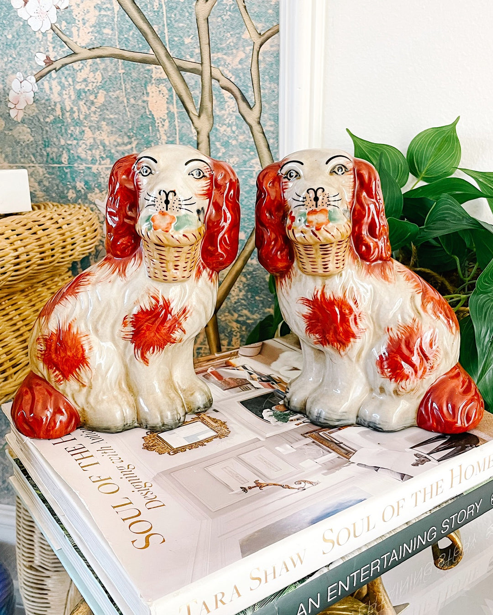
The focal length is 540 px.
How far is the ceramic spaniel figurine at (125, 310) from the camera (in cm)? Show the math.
Edges: (154, 146), (106, 431)
True size ≈ 29.9 cm
Size in pixels = √((154 - 106)² + (431 - 146)²) = 289 px
Depth = focal length × true size / size in pixels = 540 × 29.9 / 289 = 55.9 cm
